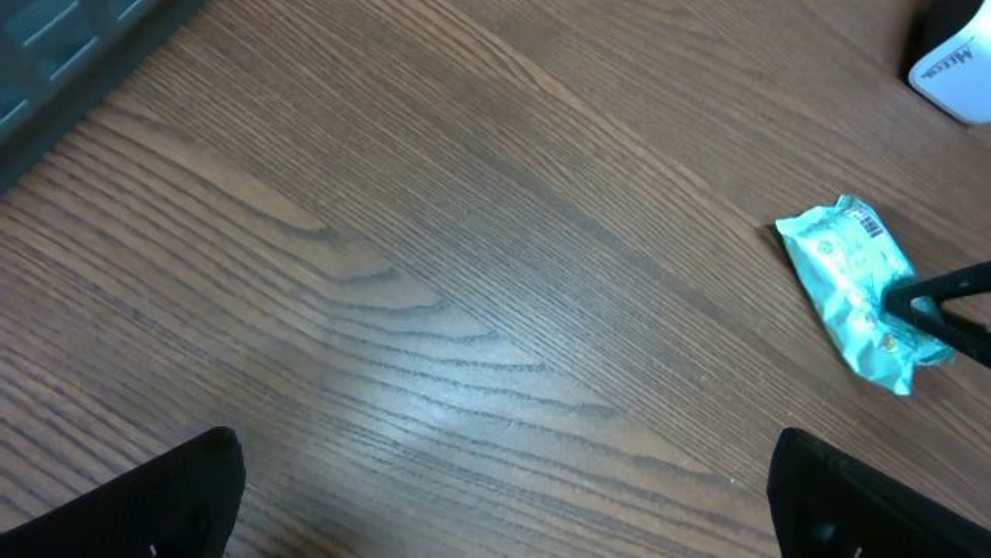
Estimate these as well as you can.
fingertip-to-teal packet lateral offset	Right: 228 mm
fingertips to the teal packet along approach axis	222 mm
